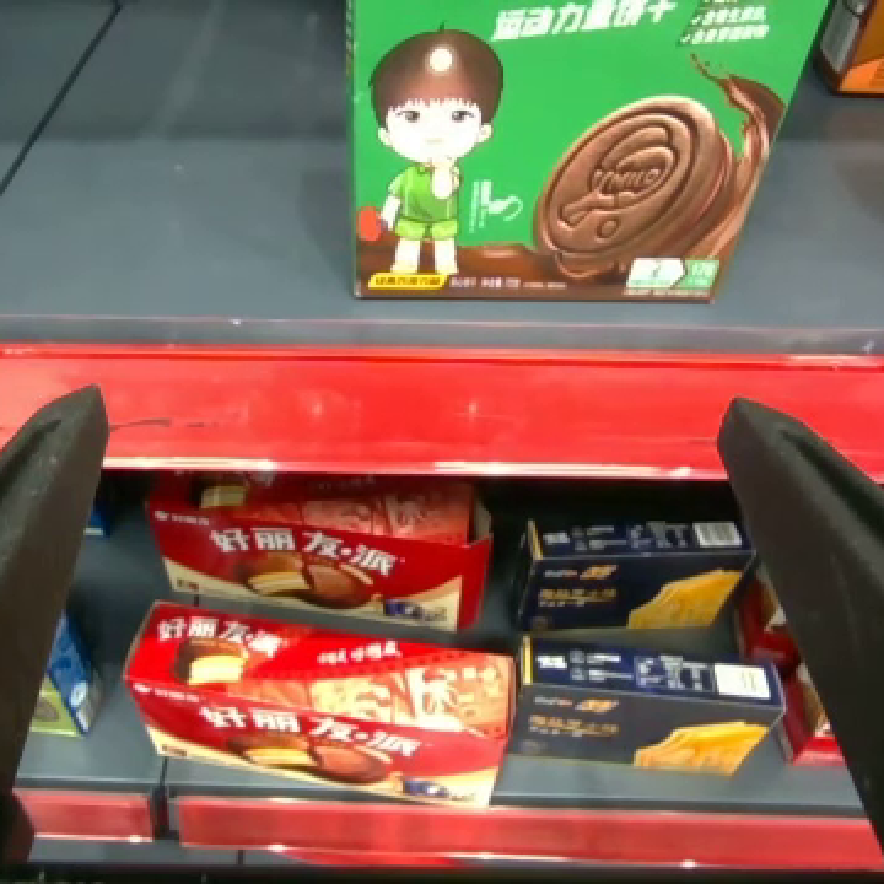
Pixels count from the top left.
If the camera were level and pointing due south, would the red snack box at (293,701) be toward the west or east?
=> east
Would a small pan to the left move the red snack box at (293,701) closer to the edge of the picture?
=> no
